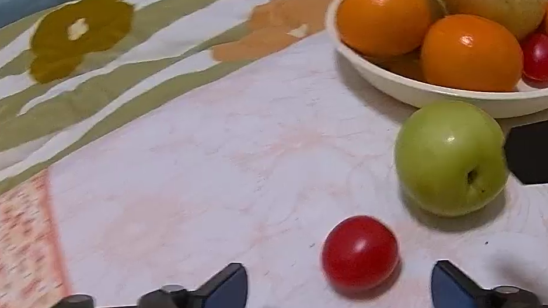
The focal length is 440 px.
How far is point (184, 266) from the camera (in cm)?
20.4
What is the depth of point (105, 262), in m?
0.21
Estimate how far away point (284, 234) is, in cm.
21.2
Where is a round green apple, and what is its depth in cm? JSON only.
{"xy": [451, 168], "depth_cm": 18.3}
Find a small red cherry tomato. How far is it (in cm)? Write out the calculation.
Location: (361, 250)
Edges: (326, 273), (392, 233)
Apparent size = sqrt((392 - 326)^2 + (273 - 233)^2) = 77 px
Real size ≈ 3.3 cm
Depth = focal length * real size / apparent size = 440 * 3.3 / 77 = 18.9 cm
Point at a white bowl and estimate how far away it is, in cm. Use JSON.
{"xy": [529, 100], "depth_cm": 21.8}
